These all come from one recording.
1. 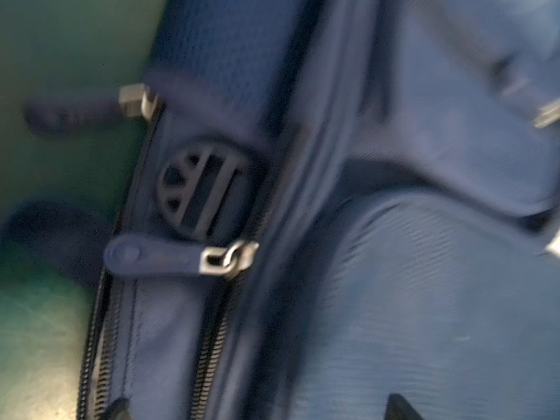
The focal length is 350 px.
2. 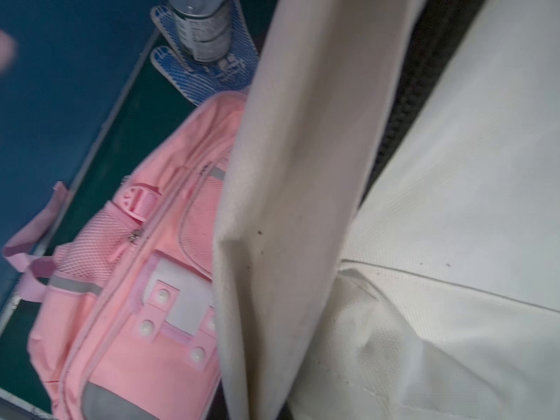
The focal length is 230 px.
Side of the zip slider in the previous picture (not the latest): left.
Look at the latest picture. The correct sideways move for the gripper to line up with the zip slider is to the left.
